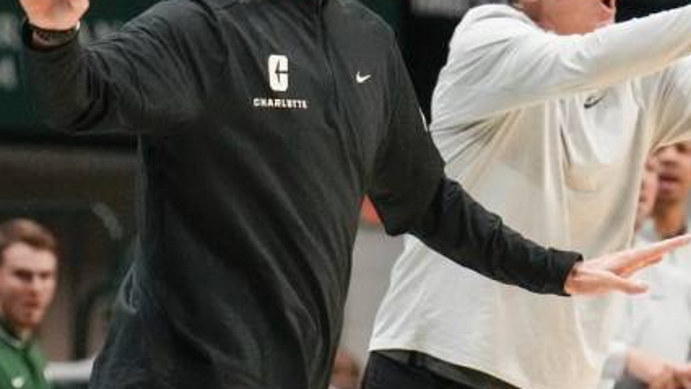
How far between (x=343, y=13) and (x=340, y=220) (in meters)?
0.60

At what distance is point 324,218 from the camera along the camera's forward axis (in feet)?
31.2

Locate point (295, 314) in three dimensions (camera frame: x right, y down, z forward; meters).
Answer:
(-0.09, 0.22, 9.38)

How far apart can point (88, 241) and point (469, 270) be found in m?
15.6

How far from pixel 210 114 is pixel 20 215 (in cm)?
1490

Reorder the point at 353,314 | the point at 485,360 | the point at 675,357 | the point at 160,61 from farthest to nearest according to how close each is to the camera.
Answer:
the point at 353,314 → the point at 675,357 → the point at 485,360 → the point at 160,61

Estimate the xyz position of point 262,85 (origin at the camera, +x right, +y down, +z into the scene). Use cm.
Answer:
(-15, -20, 945)

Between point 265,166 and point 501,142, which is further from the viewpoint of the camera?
point 501,142

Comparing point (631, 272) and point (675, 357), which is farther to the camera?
point (675, 357)

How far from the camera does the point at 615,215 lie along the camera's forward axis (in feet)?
37.3

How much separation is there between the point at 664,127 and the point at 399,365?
0.87 m

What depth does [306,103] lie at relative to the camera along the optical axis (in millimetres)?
9546

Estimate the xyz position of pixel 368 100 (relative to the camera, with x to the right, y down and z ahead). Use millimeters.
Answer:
(43, -180, 9930)

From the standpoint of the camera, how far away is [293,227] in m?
9.38

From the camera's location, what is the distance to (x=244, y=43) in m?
9.50

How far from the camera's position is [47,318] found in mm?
25961

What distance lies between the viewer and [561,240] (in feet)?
36.7

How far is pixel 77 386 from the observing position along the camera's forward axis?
68.0ft

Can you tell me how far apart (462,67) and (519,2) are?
20.8 inches

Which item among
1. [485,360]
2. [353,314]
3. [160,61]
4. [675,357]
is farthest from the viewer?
[353,314]

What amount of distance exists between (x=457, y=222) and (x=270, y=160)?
1.12 metres

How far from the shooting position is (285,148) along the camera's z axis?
943 cm
